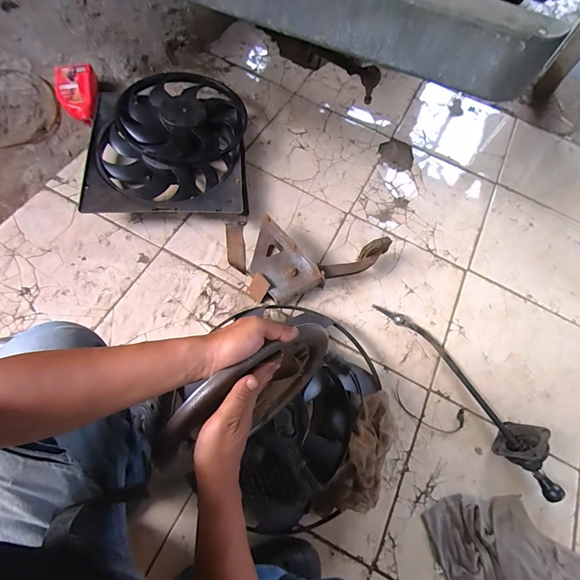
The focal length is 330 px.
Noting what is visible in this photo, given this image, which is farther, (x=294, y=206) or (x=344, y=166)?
(x=344, y=166)

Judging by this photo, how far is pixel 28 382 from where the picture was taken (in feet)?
0.993

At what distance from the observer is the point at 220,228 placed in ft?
3.048

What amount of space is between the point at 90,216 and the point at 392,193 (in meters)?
0.888

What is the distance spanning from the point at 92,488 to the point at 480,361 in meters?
0.886

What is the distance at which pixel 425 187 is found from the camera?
3.612ft

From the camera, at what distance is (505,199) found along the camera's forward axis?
1096 millimetres

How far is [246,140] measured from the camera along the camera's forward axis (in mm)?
1064

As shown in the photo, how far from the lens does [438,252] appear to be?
1009 mm

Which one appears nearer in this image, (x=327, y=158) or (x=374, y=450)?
(x=374, y=450)

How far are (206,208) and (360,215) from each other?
467mm

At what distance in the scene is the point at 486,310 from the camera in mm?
951

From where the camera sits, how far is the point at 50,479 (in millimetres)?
355

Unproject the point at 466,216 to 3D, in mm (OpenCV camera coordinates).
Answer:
(569, -237, 1072)

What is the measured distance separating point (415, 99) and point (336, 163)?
17.54 inches

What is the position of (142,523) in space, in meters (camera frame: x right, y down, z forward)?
(-0.285, 0.449, 0.642)

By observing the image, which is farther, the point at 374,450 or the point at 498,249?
the point at 498,249

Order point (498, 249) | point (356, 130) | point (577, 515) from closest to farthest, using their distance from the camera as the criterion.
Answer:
1. point (577, 515)
2. point (498, 249)
3. point (356, 130)

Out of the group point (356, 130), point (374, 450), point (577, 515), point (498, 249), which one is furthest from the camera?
point (356, 130)

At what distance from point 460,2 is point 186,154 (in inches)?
27.32

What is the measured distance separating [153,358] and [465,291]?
901 millimetres

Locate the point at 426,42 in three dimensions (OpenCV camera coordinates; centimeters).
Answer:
(20.5, -37.3, 50.1)

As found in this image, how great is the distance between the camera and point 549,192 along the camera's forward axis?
3.838 feet
